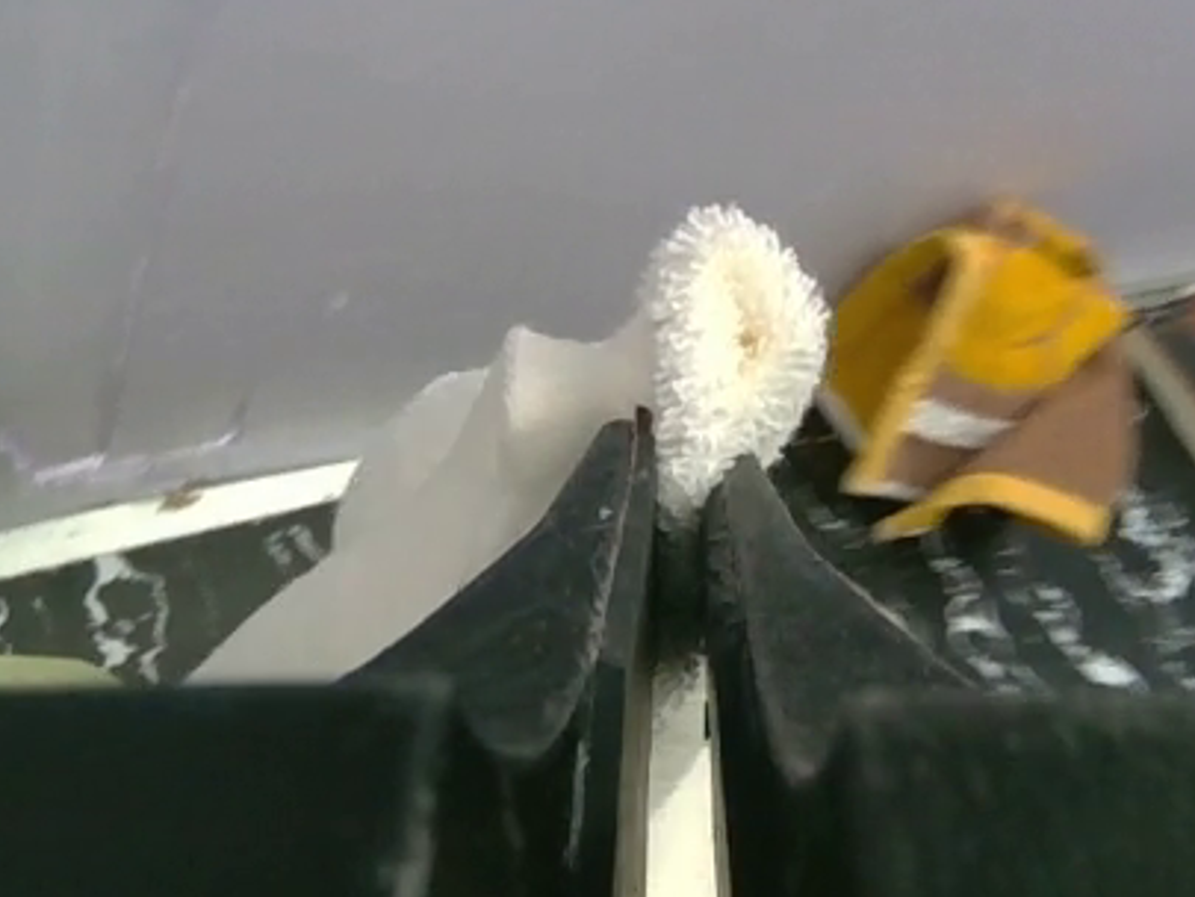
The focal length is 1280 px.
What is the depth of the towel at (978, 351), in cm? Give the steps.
Actual size ≈ 12.9 cm
Edge pixels: (974, 502), (982, 207)
Size in pixels = √((982 − 974)² + (502 − 207)²) = 295 px
Distance = focal length × actual size ÷ size in pixels = 1280 × 12.9 ÷ 295 = 56.0 cm
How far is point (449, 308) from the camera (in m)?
0.443
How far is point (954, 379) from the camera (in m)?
0.552
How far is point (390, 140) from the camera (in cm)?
34.9
